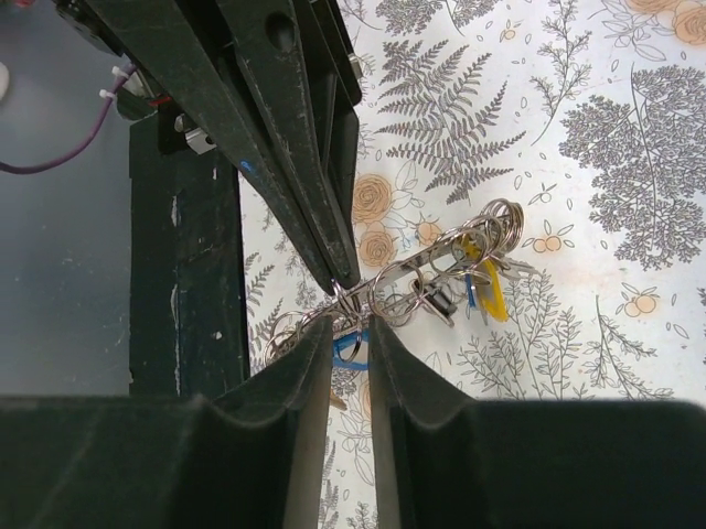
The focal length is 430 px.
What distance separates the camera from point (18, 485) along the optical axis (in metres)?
0.03

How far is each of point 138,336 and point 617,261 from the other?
378 mm

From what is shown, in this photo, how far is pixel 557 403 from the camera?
0.111 ft

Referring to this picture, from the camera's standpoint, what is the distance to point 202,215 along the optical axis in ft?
1.28

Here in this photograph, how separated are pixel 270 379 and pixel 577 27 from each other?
1.092ft

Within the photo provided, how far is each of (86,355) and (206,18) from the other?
1.244ft

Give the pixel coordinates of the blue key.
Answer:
(351,351)

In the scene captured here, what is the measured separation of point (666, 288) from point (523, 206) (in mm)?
94

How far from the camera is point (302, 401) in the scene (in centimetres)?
7.7

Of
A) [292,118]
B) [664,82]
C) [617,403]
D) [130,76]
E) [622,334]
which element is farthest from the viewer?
[130,76]

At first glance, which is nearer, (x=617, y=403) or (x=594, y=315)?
(x=617, y=403)

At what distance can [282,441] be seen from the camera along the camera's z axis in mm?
50

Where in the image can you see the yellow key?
(492,295)

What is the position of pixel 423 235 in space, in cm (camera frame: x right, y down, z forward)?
(4.9, -2.4, 30.6)

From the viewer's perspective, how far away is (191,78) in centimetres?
12.4

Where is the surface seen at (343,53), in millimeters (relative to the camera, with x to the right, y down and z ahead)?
(-4, -83, 165)

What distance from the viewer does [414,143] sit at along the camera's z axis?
32.6 cm

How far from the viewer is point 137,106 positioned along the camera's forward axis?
1.512 ft

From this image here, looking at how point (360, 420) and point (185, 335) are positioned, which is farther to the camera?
point (185, 335)

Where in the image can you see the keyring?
[425, 269]
